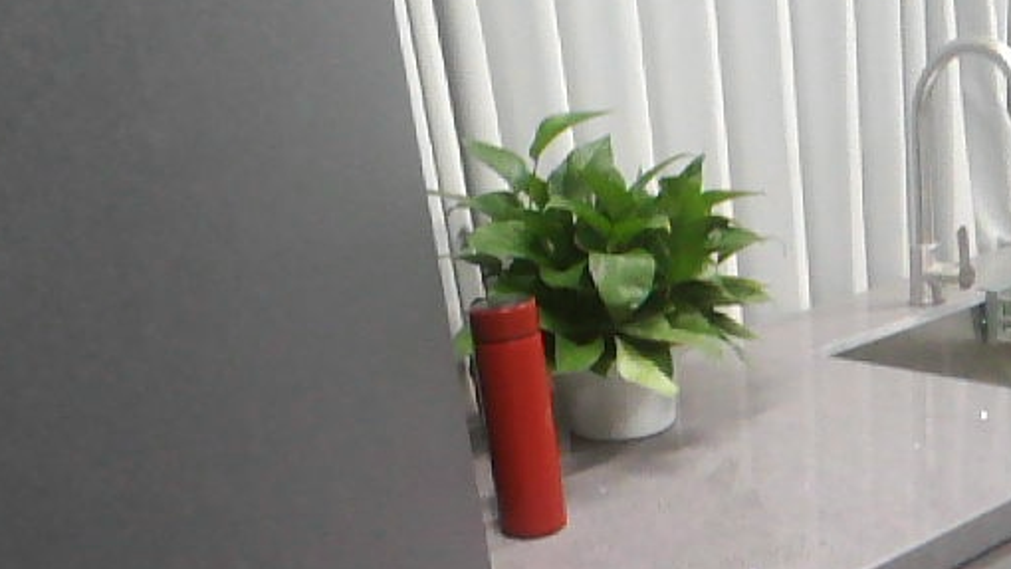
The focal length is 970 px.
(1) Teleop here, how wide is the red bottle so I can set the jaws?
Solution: Best guess: 6.8 cm.
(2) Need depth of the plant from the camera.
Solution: 107.2 cm from the camera.
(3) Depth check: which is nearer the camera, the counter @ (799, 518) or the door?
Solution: The door is nearer.
